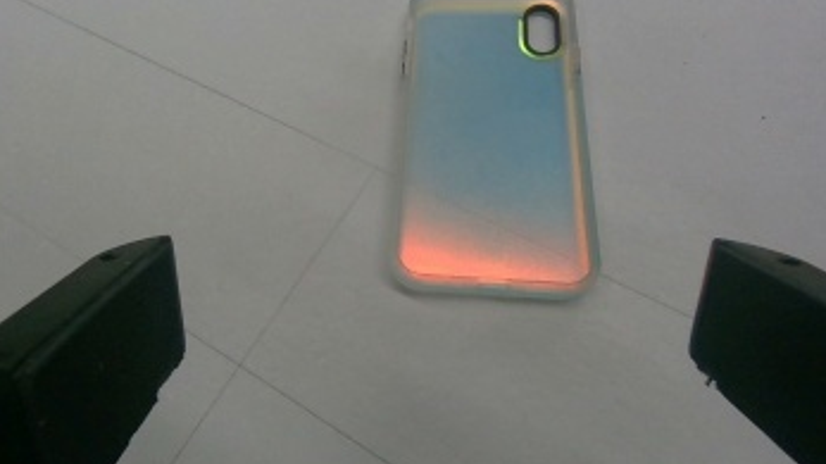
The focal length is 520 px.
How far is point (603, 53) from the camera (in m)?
0.231
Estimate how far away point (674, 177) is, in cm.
20.2
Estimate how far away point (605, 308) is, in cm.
18.3
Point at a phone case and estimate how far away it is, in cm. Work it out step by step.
Location: (498, 236)
Edges: (405, 140), (584, 140)
Span in the image = 584 - 405 = 179 px
Real span ~ 7.3 cm
Distance = focal length * real span / span in the image = 520 * 7.3 / 179 = 21.2 cm
